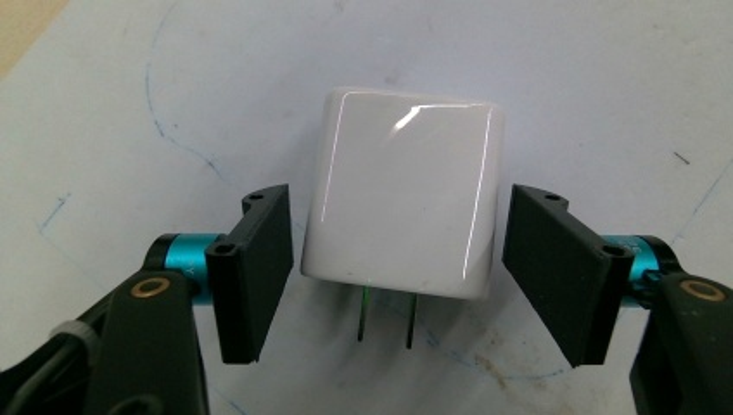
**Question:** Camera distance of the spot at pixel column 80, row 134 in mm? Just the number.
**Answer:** 125

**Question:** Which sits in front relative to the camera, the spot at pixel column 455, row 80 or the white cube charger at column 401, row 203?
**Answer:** white cube charger at column 401, row 203

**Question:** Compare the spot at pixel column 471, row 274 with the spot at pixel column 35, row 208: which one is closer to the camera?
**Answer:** spot at pixel column 471, row 274

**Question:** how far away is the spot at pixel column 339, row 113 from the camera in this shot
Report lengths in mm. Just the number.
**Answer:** 98

